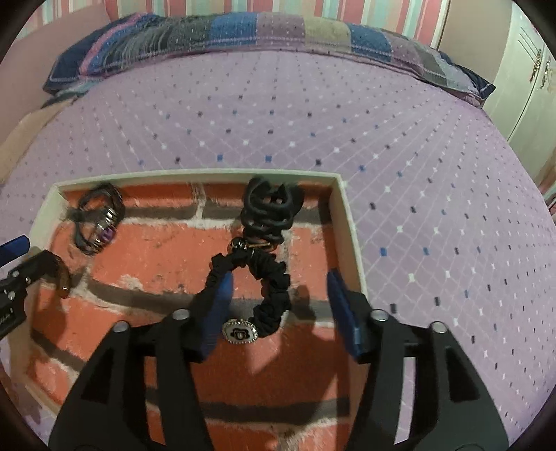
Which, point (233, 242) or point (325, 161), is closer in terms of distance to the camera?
point (233, 242)

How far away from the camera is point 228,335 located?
0.12 meters

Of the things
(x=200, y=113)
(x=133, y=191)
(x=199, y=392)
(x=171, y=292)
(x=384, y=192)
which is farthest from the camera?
(x=200, y=113)

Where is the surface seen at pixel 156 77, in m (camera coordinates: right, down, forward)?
(-0.323, -0.387, 0.412)

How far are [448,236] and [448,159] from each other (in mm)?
176

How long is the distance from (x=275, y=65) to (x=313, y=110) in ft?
0.89

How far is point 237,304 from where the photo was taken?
0.466 feet

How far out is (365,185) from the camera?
215 mm

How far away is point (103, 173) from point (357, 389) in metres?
0.35

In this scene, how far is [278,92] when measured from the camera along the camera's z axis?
12.83 inches

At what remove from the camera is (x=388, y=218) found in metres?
0.19

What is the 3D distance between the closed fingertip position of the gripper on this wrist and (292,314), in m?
0.03

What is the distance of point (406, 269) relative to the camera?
0.16m

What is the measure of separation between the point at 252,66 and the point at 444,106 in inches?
22.76

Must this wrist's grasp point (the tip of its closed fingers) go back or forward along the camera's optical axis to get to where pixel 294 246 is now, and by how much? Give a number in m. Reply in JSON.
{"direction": "forward", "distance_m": 0.041}

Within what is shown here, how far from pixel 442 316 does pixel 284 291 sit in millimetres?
151

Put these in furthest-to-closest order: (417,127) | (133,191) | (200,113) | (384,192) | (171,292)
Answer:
(417,127) → (200,113) → (384,192) → (133,191) → (171,292)

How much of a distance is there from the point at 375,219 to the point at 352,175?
57 mm

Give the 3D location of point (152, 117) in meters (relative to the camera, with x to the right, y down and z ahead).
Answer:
(-0.205, -0.169, 0.278)

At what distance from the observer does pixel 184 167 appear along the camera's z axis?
0.700 feet

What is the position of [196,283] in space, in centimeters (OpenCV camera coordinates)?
(-6.0, 4.7, 14.7)

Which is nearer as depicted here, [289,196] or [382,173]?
[289,196]

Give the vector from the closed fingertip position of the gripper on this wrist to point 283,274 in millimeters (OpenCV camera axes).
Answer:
(3, -1, 11)

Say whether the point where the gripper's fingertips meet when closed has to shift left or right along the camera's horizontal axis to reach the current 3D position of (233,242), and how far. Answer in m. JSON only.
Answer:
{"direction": "left", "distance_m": 0.033}

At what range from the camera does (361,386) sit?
3.72 inches

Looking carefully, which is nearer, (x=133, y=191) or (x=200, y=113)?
(x=133, y=191)

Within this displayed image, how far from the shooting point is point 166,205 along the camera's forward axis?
0.602 ft
